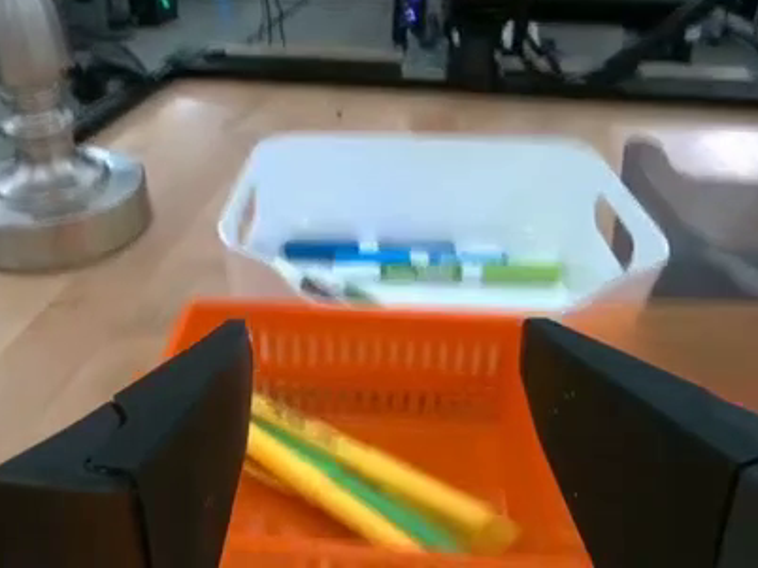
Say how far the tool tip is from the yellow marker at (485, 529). 140 mm
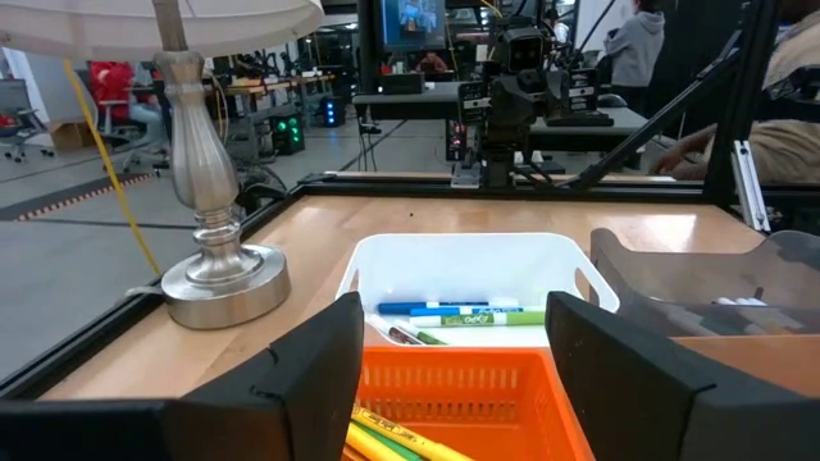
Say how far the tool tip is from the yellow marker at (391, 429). 182 mm
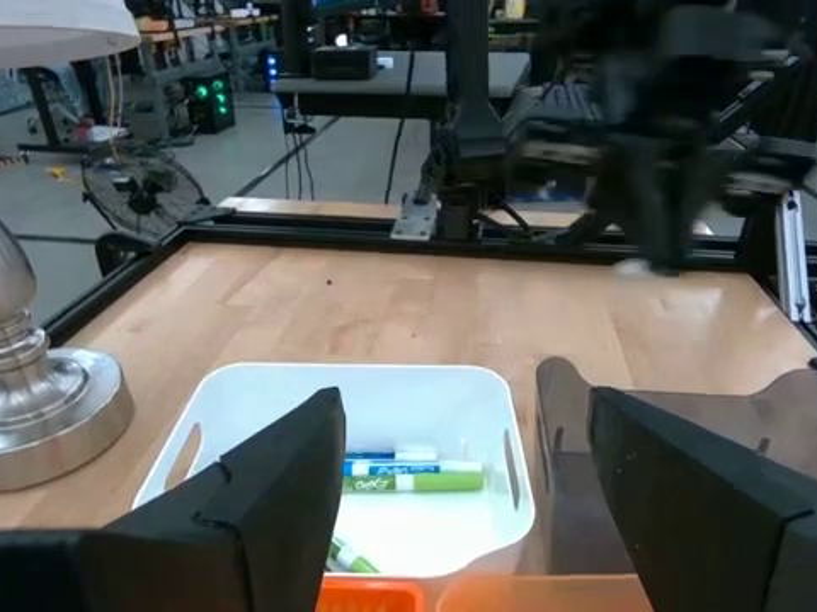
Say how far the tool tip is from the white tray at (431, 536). 259 mm
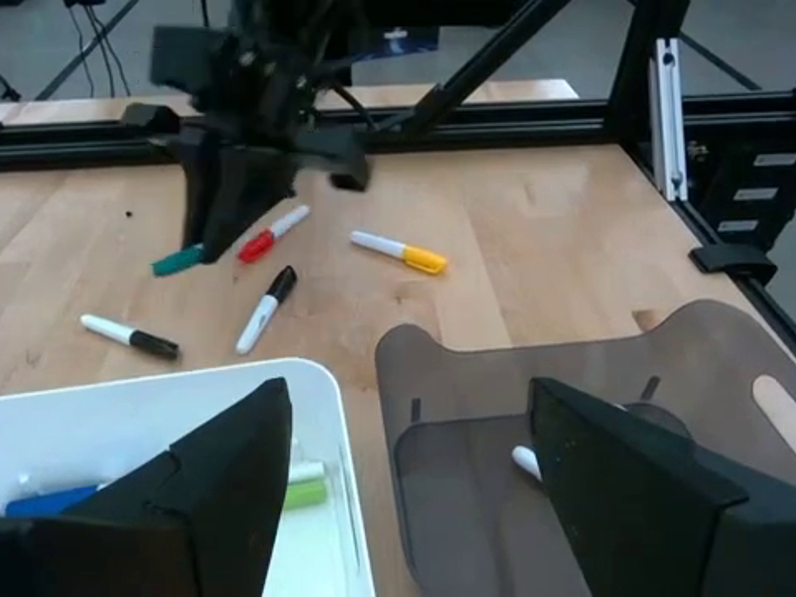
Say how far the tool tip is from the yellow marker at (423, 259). 322 mm
